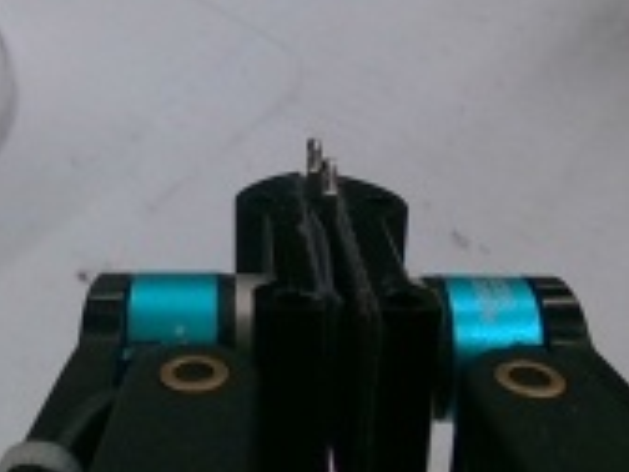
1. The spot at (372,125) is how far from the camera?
36.6 cm
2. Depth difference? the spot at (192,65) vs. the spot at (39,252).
8.6 cm
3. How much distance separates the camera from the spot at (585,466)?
6.4 cm
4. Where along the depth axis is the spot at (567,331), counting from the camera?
8.7 cm
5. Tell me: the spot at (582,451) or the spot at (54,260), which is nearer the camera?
The spot at (582,451)
